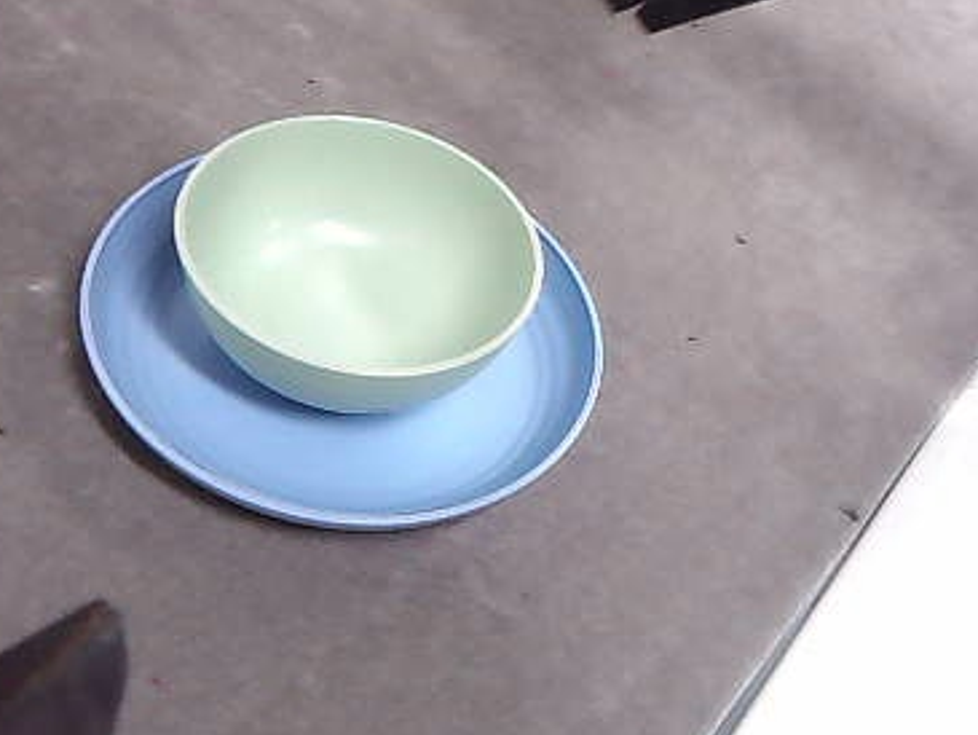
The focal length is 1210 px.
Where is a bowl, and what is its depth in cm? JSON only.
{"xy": [360, 261], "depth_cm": 51.2}
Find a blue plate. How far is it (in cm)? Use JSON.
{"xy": [432, 462], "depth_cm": 46.2}
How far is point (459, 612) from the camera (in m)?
0.431
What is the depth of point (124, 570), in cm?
40.6
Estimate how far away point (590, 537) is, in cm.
46.9
